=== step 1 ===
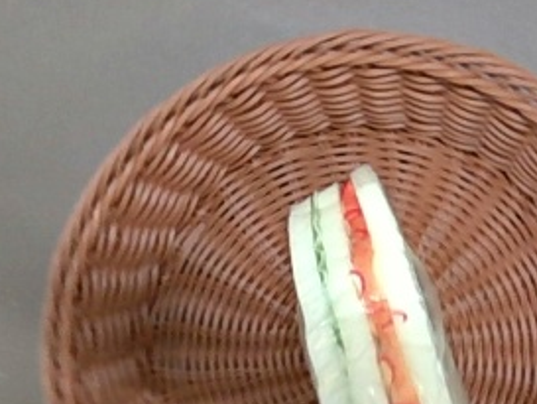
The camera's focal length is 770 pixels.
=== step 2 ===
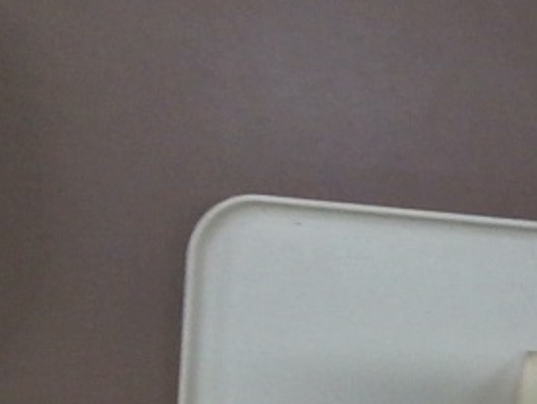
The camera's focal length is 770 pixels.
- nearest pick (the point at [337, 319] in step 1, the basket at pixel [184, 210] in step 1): point at [337, 319] in step 1
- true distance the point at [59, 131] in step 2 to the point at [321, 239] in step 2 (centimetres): 14.8
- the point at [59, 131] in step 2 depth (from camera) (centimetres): 42.2
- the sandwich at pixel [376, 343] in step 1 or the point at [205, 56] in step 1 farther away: point at [205, 56] in step 1
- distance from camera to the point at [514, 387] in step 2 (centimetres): 36.9
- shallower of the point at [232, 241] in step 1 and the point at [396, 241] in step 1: point at [396, 241] in step 1
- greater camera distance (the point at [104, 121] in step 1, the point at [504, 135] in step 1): point at [104, 121] in step 1
